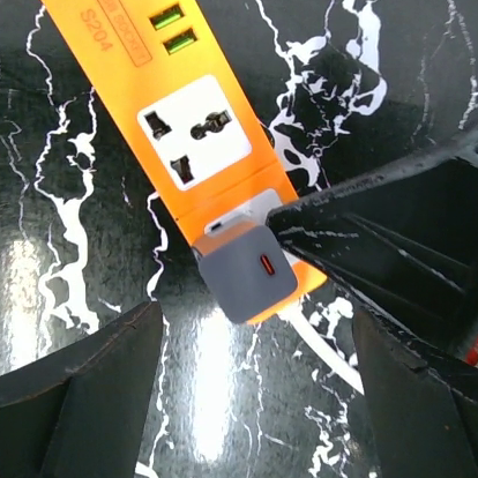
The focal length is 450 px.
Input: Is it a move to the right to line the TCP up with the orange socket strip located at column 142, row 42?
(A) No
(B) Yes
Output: A
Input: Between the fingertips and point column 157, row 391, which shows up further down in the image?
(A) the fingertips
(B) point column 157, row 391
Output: B
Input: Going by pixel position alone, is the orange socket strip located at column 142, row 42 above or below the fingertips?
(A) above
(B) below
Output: A
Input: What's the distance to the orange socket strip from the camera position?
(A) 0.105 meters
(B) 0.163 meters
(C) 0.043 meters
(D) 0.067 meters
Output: B
